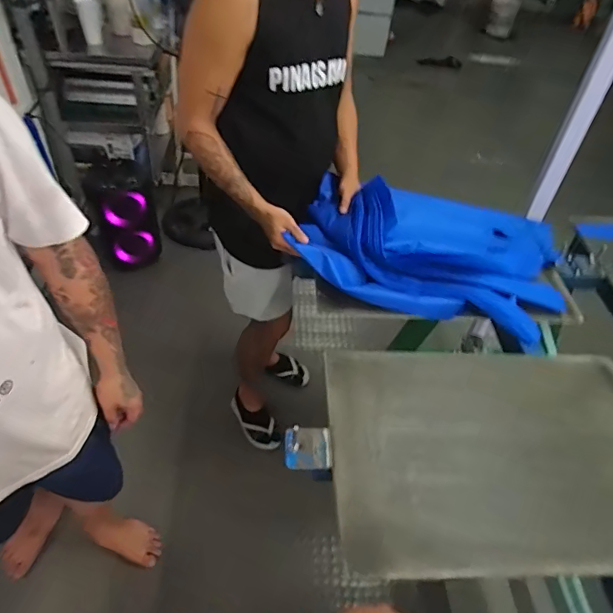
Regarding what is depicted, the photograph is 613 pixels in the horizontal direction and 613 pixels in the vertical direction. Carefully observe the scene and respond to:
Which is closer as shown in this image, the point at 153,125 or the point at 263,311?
the point at 263,311

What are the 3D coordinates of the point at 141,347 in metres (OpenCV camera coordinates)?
(-0.790, 0.197, 2.254)

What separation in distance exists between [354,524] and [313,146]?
0.784m

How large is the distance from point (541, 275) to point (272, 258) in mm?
685

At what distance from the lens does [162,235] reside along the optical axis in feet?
6.996

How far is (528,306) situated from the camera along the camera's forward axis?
1068mm

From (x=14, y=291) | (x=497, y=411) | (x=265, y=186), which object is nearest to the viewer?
(x=14, y=291)

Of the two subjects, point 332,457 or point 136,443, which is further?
point 136,443

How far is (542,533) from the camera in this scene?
0.741 meters

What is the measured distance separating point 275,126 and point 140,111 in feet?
4.533

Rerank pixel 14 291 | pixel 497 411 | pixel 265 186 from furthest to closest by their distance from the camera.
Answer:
pixel 265 186 > pixel 497 411 > pixel 14 291

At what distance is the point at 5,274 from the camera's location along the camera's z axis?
0.663 m

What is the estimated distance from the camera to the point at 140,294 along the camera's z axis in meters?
2.211

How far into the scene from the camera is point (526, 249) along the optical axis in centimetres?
113.3

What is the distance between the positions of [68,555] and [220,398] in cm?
63.9

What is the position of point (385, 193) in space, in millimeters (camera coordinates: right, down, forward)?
(180, -255, 1066)

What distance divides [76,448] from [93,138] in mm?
1772

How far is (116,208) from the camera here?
74.33 inches

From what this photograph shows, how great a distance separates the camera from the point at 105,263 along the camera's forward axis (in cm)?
210.0

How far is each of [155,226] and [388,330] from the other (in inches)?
45.20

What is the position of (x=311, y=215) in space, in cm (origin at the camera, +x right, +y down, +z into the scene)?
(1.1, -22.4, 115.8)

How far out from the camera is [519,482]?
2.585ft

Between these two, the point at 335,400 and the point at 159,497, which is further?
the point at 159,497
